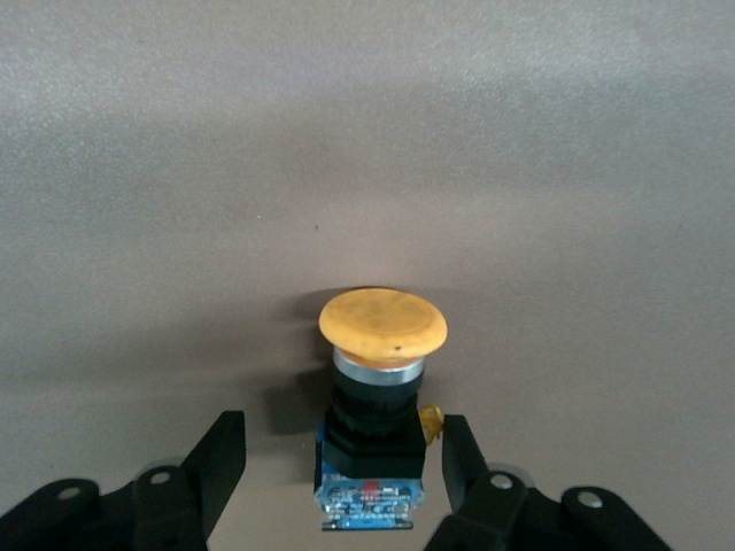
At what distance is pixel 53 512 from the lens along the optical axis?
0.315 ft

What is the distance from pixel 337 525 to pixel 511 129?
141 mm

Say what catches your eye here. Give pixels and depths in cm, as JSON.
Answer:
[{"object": "button", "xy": [383, 326], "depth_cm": 12.9}]

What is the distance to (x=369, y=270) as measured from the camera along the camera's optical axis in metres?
0.148

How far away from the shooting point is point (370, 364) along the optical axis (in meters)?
0.129

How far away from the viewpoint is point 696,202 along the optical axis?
5.95 inches

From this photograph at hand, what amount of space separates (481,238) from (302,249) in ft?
0.194

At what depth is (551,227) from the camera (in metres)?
0.149

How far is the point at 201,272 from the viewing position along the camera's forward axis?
14.3cm

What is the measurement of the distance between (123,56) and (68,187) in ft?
0.136

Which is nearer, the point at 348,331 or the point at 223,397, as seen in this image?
the point at 348,331

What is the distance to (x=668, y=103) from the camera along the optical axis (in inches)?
5.46

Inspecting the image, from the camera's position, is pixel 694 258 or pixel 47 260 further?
pixel 694 258

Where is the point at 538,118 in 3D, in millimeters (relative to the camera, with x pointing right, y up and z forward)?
(51, 50, 137)

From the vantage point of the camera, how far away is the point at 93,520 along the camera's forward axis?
10.2cm

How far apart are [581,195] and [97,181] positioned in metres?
0.151

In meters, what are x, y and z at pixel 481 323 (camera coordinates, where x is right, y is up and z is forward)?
(0.039, -0.015, 0.159)
